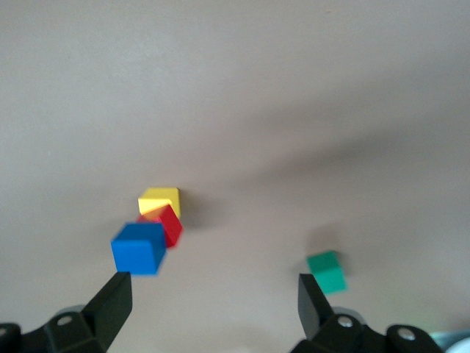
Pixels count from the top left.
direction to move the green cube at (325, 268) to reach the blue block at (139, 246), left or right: left
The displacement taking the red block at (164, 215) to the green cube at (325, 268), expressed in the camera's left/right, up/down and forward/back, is 9.7 inches right, 3.8 inches down and 3.0 inches forward.
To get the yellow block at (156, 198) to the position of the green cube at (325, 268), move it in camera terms 10.5 inches right, 4.7 inches down and 1.7 inches forward.
